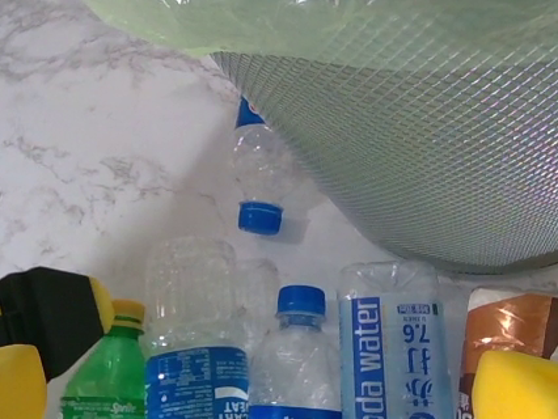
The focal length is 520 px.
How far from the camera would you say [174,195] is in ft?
1.402

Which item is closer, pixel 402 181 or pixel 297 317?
pixel 402 181

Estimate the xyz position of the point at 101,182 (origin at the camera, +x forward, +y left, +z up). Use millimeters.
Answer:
(460, 161, 24)

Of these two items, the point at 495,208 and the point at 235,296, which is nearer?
the point at 495,208

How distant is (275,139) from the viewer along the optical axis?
0.385m

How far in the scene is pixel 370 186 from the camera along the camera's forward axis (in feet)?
0.692

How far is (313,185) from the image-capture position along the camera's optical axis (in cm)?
39.1

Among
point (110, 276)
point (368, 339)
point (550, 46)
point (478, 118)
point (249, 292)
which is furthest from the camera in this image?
point (110, 276)

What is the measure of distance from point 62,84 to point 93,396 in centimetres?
34.3

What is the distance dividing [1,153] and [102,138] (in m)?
0.128

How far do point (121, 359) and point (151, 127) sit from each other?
0.696ft

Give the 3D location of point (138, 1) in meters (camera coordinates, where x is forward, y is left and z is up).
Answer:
(0.107, 0.030, 0.045)

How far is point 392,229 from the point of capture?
271 millimetres

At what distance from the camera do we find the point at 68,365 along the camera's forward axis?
280 mm

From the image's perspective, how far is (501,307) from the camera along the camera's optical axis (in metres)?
0.263

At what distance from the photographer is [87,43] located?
541mm

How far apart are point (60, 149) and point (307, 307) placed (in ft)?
1.022

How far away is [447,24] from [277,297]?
296 mm

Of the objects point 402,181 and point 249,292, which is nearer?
point 402,181

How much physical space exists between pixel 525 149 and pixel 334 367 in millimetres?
182

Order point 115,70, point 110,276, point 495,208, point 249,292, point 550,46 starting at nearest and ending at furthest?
point 550,46
point 495,208
point 249,292
point 110,276
point 115,70

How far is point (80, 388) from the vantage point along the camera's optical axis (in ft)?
1.071

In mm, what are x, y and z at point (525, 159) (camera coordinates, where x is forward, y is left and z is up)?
(163, -77, 16)
